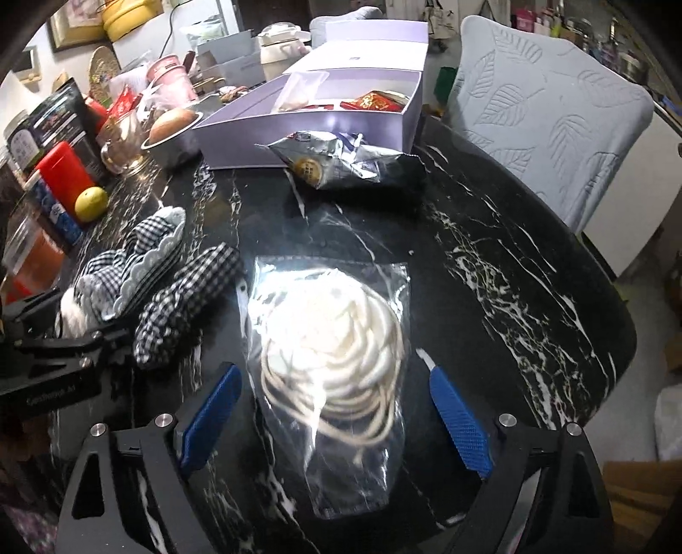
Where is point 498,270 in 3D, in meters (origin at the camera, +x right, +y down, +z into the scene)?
(0.104, -0.013, 0.145)

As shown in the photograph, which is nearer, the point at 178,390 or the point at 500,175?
the point at 178,390

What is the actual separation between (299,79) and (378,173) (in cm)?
24.8

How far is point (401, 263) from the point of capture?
0.16 meters

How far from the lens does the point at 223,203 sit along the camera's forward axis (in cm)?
21.6

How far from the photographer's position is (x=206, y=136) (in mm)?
219

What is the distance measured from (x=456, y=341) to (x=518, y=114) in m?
0.49

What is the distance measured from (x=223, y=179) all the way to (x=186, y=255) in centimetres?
10.7

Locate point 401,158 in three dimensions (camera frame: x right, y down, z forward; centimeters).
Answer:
(4.0, -8.0, 14.2)

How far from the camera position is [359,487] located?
0.308 ft

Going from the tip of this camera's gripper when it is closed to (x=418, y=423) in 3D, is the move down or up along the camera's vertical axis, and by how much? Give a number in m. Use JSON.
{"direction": "down", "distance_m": 0.025}

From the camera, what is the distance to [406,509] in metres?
0.09

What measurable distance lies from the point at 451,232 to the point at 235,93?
0.48 meters

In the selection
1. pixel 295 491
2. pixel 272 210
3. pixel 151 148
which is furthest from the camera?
pixel 151 148

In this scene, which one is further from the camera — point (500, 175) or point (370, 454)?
point (500, 175)

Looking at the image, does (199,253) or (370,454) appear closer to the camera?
(370,454)

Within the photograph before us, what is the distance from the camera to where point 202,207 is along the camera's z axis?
21.9 centimetres

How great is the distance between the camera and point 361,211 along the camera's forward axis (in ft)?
0.61

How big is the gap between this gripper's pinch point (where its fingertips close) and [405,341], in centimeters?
3.6

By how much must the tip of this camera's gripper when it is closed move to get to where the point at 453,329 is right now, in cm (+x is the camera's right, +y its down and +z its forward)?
(6.2, -1.6, 0.0)

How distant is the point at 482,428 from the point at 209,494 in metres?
0.13

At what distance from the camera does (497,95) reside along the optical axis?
1.106ft

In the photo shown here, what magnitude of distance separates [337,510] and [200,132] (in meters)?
0.33

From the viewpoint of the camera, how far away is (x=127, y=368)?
0.449 ft

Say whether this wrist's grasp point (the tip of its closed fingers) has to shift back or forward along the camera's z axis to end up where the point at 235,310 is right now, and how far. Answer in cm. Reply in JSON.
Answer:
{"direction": "forward", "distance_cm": 2.3}

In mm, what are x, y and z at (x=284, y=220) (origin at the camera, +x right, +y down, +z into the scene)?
(-39, -53, 190)

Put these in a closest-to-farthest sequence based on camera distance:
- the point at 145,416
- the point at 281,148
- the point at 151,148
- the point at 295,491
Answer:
the point at 295,491
the point at 145,416
the point at 281,148
the point at 151,148
